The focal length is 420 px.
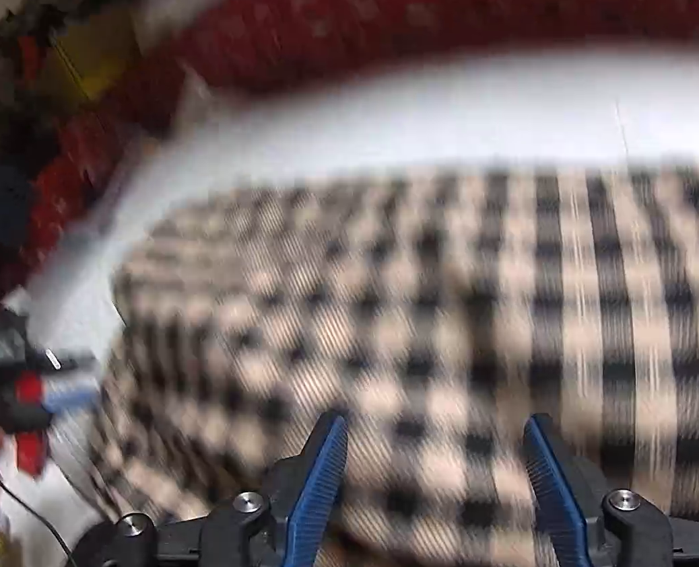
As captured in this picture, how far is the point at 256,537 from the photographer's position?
0.070 metres

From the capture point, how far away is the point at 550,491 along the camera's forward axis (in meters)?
0.078

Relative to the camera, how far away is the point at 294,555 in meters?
0.065

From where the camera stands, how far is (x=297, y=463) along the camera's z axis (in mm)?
92

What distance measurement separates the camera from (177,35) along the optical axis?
69.9 centimetres

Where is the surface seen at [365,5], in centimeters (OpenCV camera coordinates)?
(0.4, -41.0, 51.3)

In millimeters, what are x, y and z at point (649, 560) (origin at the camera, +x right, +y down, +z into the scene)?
(48, 47, 44)

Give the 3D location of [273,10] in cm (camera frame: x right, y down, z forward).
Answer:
(-14.7, -45.0, 57.4)

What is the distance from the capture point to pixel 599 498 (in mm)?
65

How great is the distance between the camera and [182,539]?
2.75 inches

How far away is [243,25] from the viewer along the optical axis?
620mm

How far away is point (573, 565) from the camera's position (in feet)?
0.182
